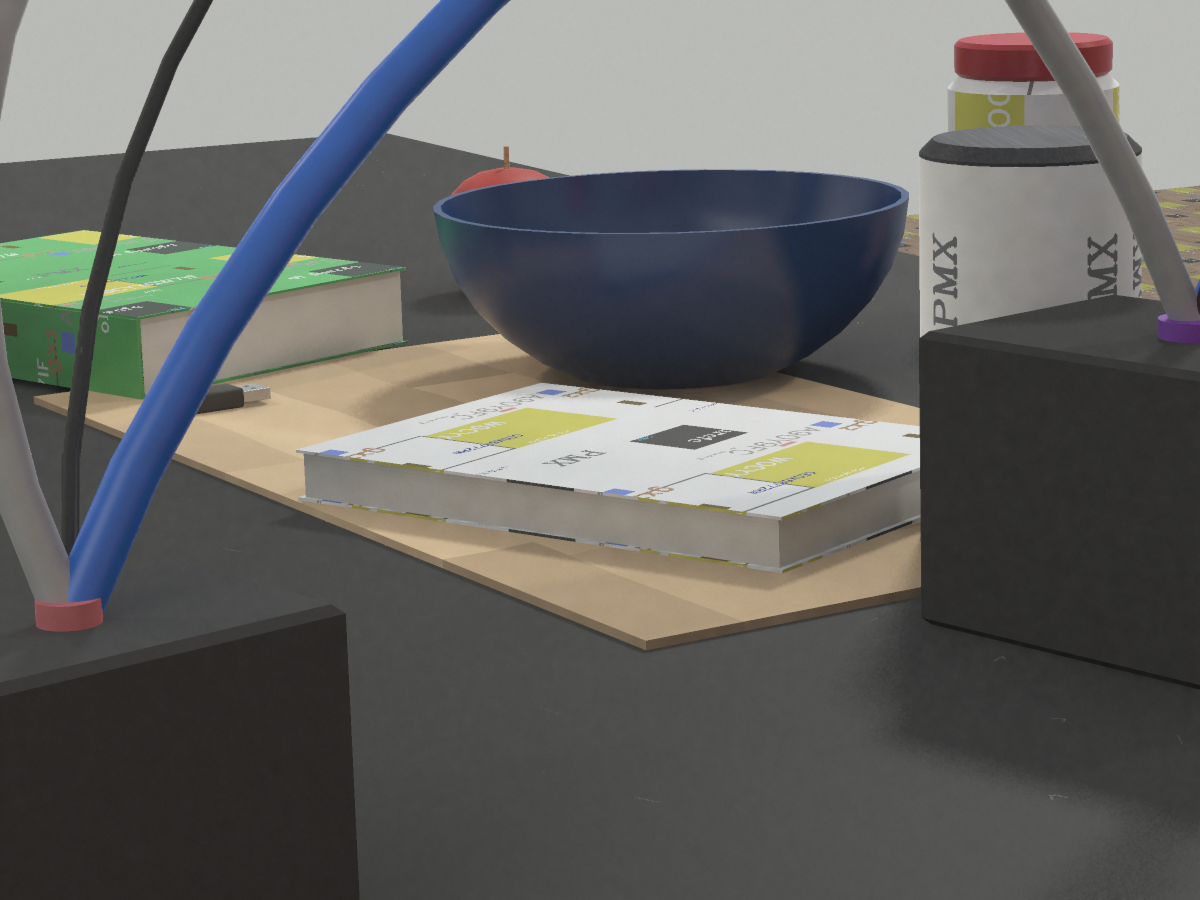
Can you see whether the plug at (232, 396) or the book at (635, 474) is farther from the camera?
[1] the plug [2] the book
1
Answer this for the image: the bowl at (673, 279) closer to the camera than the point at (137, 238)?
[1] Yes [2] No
1
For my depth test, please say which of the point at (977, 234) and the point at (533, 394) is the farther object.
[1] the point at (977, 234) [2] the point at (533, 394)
2
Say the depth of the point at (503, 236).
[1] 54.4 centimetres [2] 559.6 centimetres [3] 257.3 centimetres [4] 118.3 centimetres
4
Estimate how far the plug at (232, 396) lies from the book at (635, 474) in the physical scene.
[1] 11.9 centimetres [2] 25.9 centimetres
2
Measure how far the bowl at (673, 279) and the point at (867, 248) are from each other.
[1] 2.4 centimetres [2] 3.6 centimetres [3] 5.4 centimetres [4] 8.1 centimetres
4
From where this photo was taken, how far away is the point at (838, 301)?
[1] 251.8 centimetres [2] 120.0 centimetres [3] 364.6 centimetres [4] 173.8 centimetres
2
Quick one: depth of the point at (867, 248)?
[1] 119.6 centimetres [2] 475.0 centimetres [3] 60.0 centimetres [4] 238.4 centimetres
1
